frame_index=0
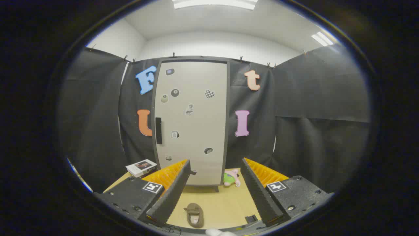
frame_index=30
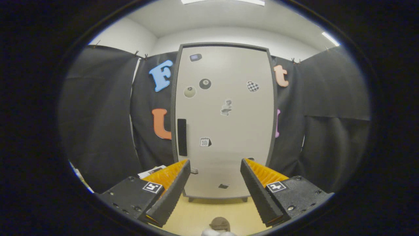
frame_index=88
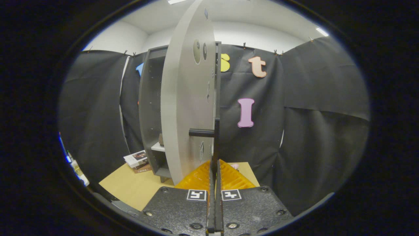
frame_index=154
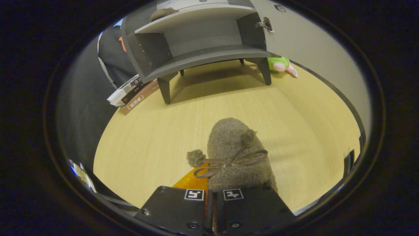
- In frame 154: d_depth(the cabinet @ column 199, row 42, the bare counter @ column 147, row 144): 100 mm
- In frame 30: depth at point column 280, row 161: 927 mm
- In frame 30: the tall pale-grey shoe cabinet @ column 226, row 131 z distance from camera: 366 mm
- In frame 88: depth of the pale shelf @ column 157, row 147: 527 mm
